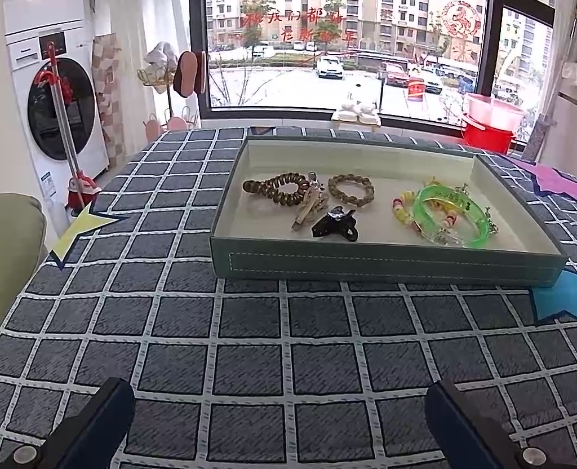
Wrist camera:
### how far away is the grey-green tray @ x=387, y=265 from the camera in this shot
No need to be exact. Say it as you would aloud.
Two hundred thirty-one millimetres

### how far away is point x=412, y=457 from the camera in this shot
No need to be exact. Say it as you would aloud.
One hundred thirty-six millimetres

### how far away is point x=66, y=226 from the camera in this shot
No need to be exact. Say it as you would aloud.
One thousand one hundred thirty-seven millimetres

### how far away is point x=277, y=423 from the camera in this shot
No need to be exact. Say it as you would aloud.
One hundred fifty-three millimetres

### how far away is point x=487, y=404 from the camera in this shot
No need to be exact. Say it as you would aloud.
One hundred fifty-seven millimetres

